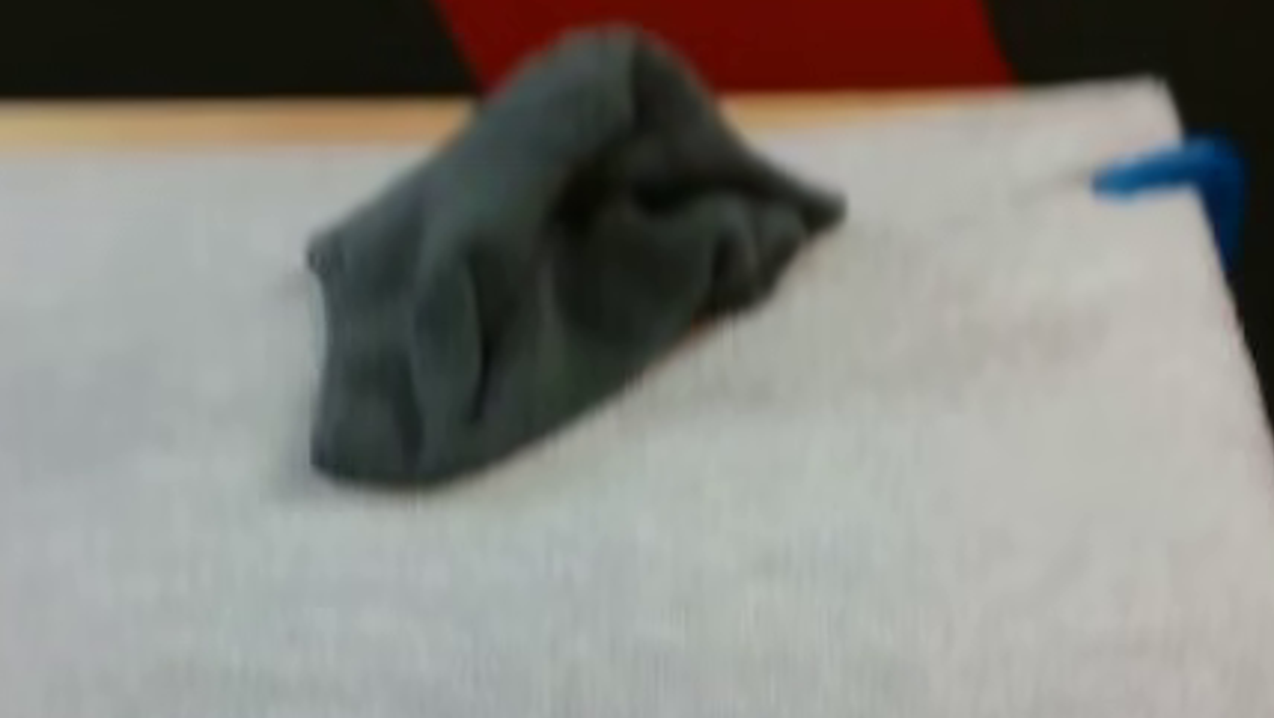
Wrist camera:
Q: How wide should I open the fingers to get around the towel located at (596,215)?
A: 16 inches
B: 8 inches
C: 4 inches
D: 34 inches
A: C
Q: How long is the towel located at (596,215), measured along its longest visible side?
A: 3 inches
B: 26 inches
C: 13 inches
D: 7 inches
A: D
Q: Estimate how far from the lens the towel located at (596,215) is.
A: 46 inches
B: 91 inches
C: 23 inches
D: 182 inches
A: C
